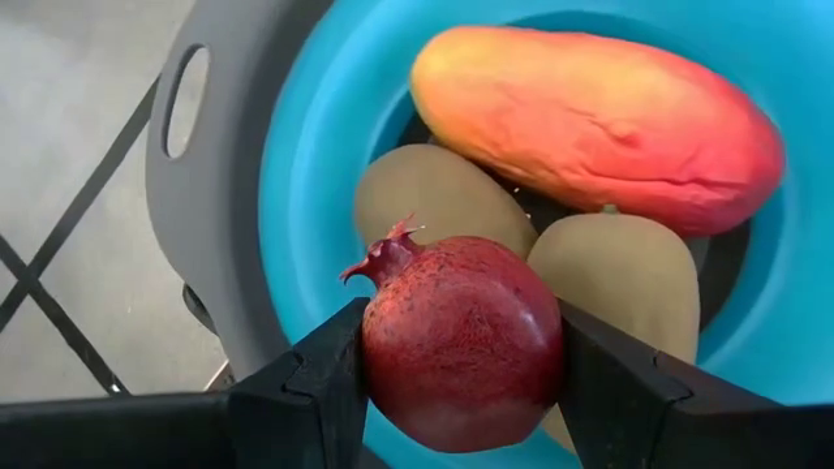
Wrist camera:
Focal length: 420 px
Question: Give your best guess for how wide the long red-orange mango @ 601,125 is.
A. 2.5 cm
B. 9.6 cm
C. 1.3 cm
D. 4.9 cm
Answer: D. 4.9 cm

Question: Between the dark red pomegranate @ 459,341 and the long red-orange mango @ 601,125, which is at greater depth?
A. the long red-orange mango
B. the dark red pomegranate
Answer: A. the long red-orange mango

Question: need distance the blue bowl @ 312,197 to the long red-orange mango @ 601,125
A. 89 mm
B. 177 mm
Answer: A. 89 mm

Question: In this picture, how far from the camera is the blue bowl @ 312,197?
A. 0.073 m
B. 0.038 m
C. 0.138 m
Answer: C. 0.138 m

